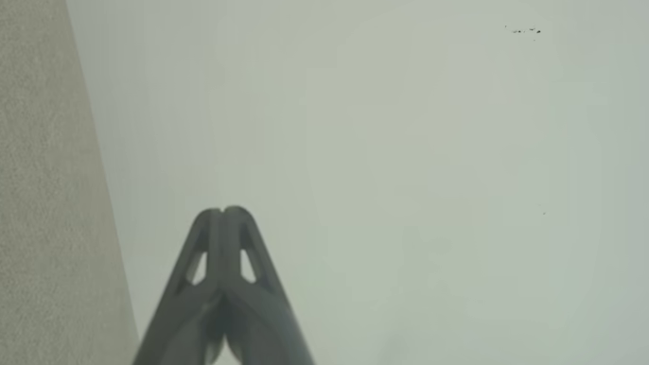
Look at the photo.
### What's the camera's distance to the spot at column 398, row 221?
It's 78.9 centimeters away.

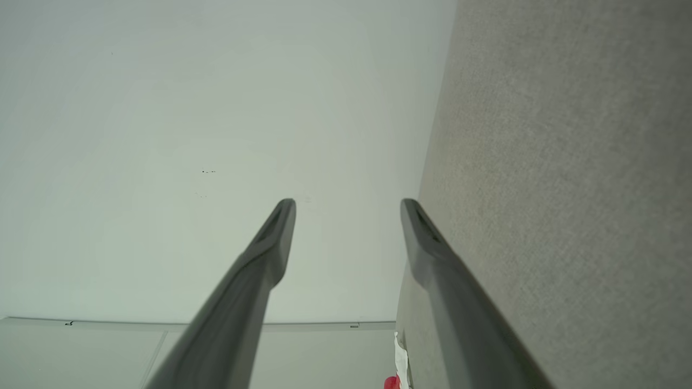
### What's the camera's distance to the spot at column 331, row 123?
It's 62.0 centimeters away.

